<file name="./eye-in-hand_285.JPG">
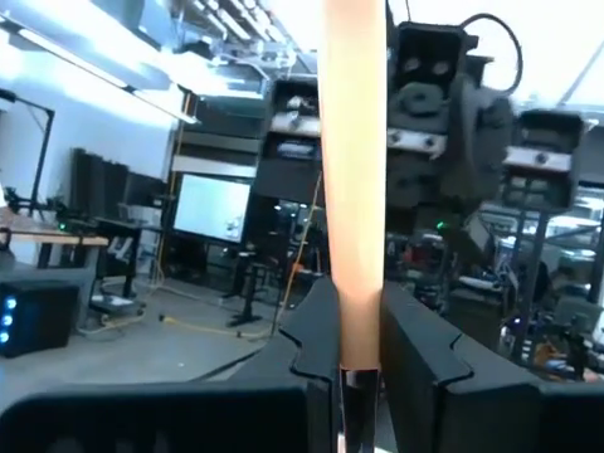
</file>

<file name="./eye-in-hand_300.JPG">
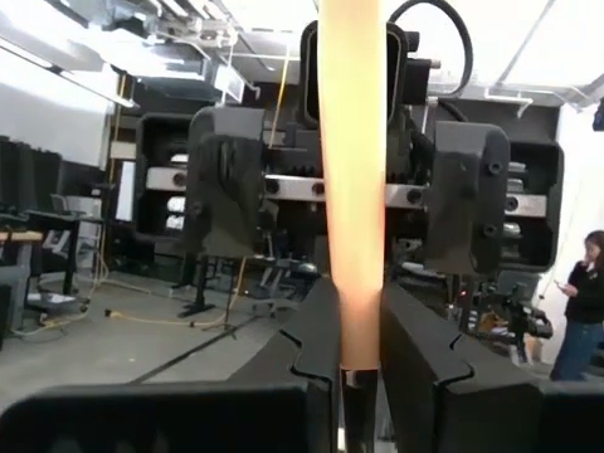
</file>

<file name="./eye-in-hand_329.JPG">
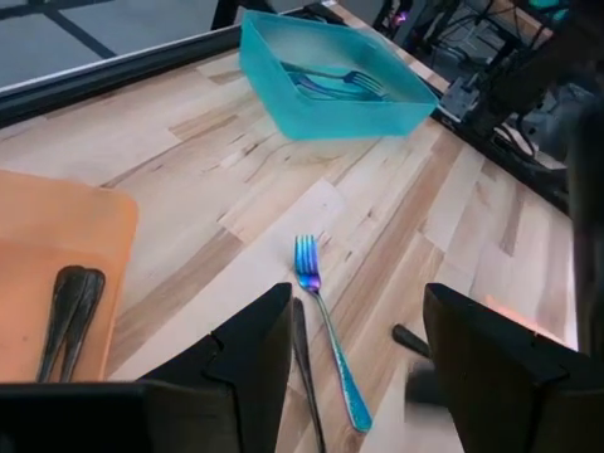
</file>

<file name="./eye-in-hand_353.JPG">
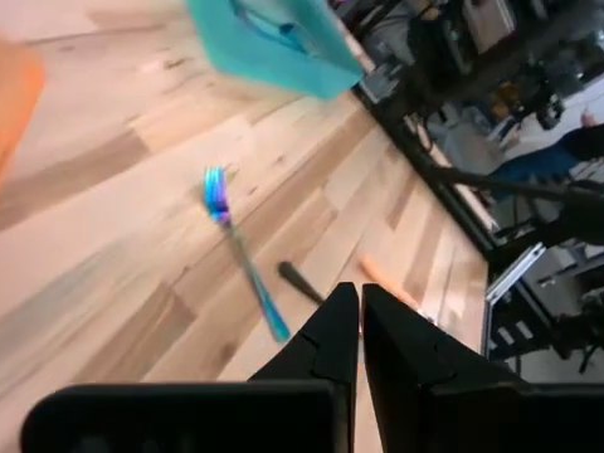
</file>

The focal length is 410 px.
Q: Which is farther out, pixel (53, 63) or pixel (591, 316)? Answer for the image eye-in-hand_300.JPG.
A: pixel (53, 63)
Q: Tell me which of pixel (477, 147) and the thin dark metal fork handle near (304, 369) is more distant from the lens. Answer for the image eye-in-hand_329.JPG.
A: pixel (477, 147)
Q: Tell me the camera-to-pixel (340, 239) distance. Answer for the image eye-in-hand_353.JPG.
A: approximately 0.52m
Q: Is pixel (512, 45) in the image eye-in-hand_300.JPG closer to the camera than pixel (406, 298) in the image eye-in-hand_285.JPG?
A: no
